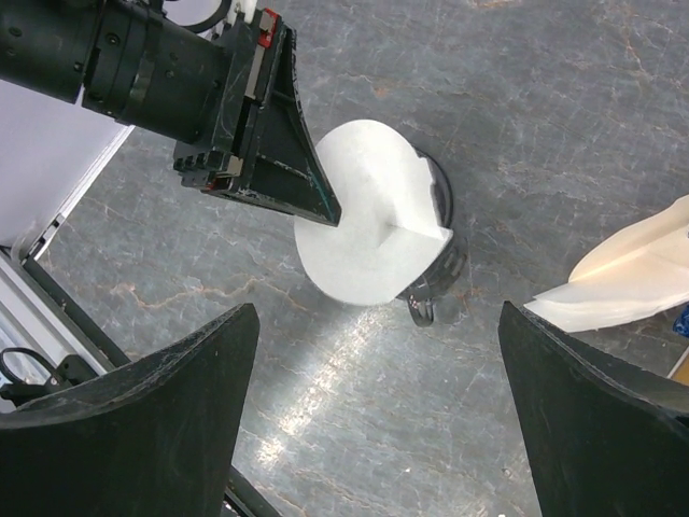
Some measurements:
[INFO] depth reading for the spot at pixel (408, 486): 45.9 cm.
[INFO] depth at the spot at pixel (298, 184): 28.1 cm.
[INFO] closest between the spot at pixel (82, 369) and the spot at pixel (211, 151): The spot at pixel (211, 151).
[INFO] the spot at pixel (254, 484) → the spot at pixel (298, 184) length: 37.1 cm.
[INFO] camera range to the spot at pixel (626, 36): 47.8 cm.
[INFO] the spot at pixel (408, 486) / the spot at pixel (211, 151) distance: 38.2 cm.
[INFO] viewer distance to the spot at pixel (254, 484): 50.6 cm.
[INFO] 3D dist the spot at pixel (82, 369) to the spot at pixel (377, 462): 37.5 cm.
